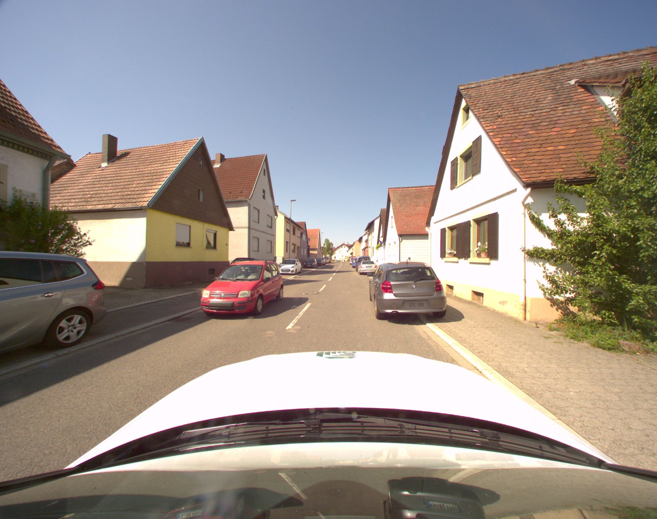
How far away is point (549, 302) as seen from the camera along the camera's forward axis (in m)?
5.54

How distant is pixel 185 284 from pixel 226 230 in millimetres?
6326

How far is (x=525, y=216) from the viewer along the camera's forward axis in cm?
579

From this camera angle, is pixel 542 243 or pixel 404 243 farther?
pixel 404 243

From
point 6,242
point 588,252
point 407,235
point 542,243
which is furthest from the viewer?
point 407,235

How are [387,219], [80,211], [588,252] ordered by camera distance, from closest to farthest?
1. [588,252]
2. [80,211]
3. [387,219]

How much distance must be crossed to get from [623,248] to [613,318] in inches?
54.1

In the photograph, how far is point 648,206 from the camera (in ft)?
14.1

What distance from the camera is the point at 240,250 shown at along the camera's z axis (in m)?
21.7

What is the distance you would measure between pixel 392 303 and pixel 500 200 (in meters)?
4.35

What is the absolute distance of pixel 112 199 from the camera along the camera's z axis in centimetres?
1171

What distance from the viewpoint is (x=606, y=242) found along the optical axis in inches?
192

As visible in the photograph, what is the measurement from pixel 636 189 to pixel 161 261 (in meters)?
15.6

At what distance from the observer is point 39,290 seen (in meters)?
3.89

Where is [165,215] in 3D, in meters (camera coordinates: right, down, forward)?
(-8.14, -2.05, 11.97)

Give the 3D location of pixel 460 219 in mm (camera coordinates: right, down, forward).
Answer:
(4790, -1427, 9210)

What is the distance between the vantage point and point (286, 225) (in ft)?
115

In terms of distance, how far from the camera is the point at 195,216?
1422 cm

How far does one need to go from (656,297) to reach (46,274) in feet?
35.4

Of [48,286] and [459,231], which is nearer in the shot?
[48,286]

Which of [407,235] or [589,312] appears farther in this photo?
[407,235]

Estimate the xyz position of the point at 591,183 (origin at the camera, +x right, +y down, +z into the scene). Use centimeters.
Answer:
(504, -145, 481)

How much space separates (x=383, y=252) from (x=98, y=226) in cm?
2393
